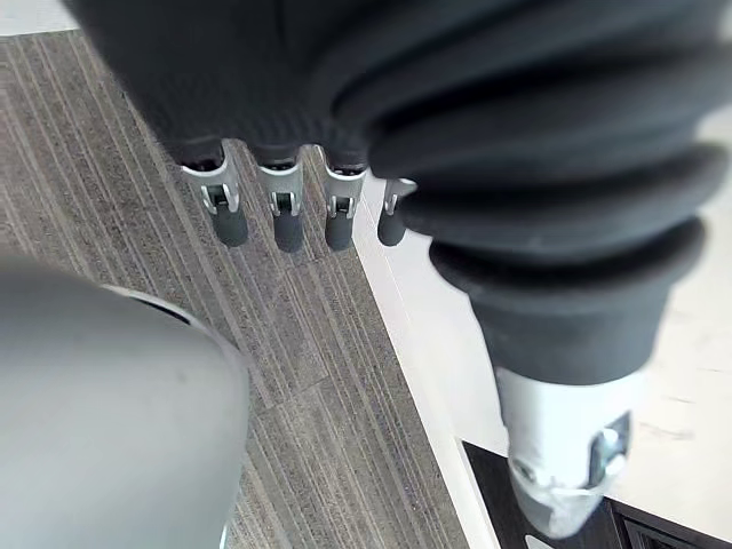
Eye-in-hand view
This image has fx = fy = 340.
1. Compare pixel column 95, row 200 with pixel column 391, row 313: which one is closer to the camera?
Of pixel column 95, row 200 and pixel column 391, row 313, the camera is closer to pixel column 95, row 200.
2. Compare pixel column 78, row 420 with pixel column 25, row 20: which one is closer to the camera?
Of pixel column 78, row 420 and pixel column 25, row 20, the camera is closer to pixel column 78, row 420.
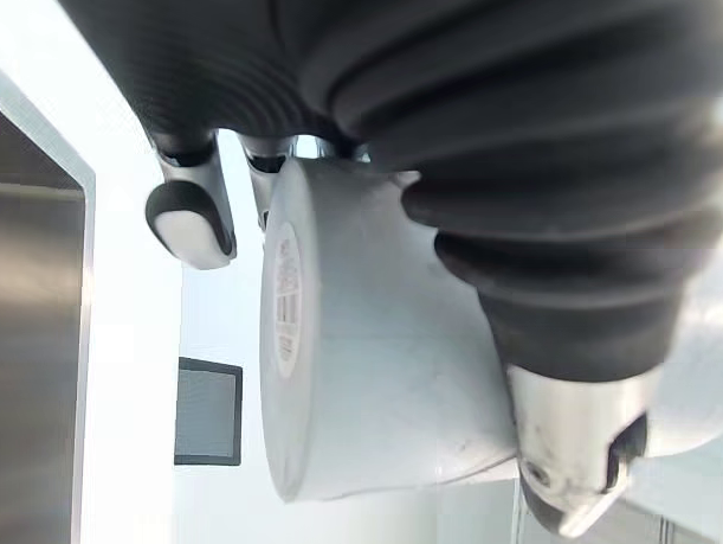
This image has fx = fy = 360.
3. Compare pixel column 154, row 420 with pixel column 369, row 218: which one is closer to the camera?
Of pixel column 154, row 420 and pixel column 369, row 218, the camera is closer to pixel column 369, row 218.
